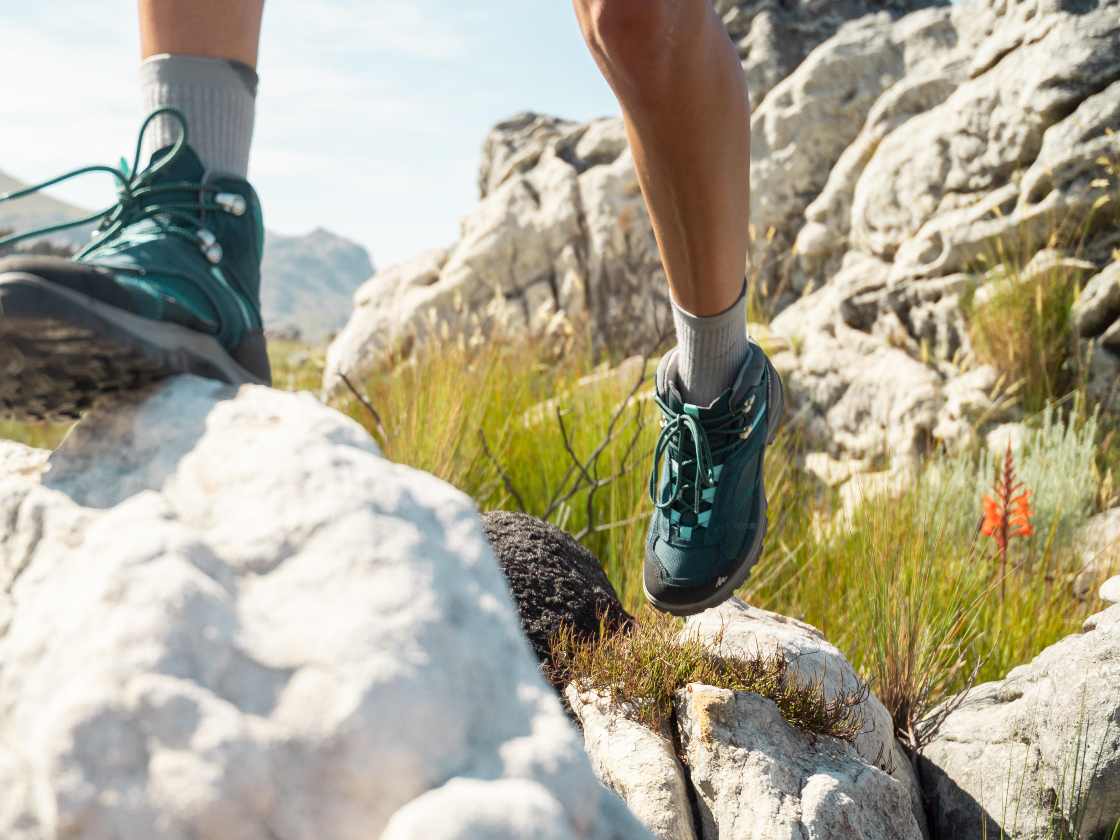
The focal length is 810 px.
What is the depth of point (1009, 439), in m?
3.799
